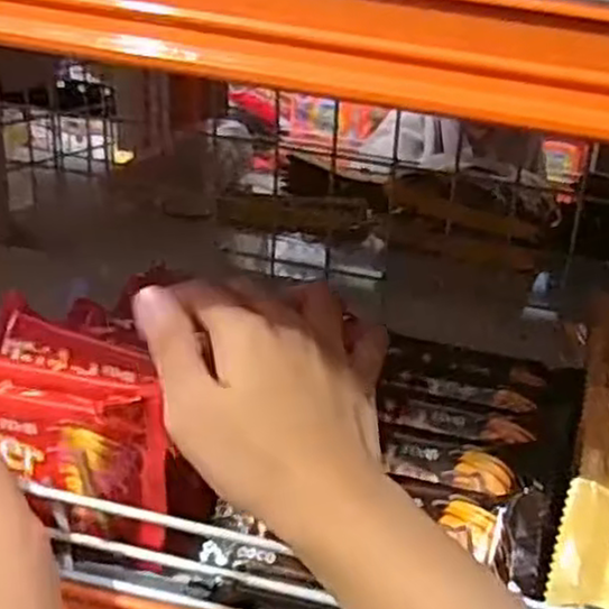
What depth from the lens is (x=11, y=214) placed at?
795mm

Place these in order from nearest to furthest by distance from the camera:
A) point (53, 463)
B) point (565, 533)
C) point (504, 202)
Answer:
1. point (565, 533)
2. point (53, 463)
3. point (504, 202)

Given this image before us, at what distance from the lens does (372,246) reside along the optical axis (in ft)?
2.839

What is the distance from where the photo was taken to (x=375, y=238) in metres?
0.864

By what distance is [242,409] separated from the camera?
0.305 meters

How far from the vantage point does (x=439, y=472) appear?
0.371m

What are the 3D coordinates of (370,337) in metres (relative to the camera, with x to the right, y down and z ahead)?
(0.033, 0.016, 0.376)

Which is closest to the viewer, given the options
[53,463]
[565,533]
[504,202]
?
[565,533]

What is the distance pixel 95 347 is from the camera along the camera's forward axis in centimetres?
42.0

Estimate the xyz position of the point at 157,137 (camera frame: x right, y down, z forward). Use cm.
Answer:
(-13.3, -15.9, 80.4)

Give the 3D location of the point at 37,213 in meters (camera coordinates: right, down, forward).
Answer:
(-0.240, -0.084, 0.805)

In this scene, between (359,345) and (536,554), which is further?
(359,345)

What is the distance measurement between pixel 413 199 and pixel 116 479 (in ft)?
1.855

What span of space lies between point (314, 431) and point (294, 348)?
0.128 ft

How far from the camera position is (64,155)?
0.782 m

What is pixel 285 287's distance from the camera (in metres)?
0.381

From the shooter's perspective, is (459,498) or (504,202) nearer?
(459,498)

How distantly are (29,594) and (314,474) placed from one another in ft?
0.378

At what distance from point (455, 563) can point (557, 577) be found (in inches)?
2.96

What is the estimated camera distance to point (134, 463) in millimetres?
359

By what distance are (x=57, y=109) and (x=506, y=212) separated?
43.0 centimetres

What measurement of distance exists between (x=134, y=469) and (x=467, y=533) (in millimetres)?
145
